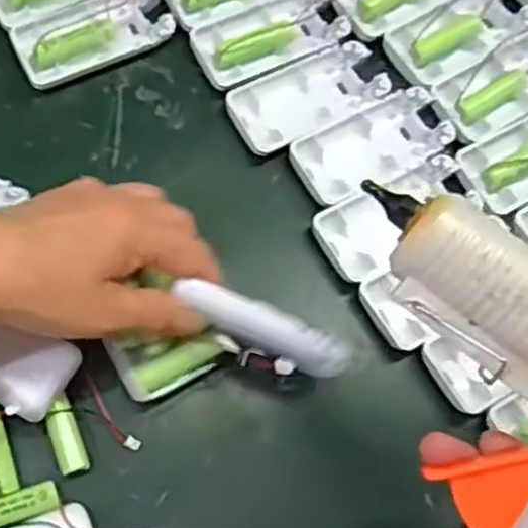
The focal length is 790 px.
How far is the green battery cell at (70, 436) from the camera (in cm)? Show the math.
Edge pixels: (55, 400), (79, 475)
Real span: about 4.1 cm
Apparent span = sqrt((79 - 55)^2 + (475 - 400)^2) = 79 px
Depth = focal length * real span / apparent span = 790 * 4.1 / 79 = 41.0 cm
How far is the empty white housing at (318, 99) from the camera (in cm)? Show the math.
Edge pixels: (243, 141), (384, 72)
Real span: about 9.4 cm
Apparent span = sqrt((384 - 243)^2 + (141 - 72)^2) = 157 px
Depth = focal length * real span / apparent span = 790 * 9.4 / 157 = 47.3 cm
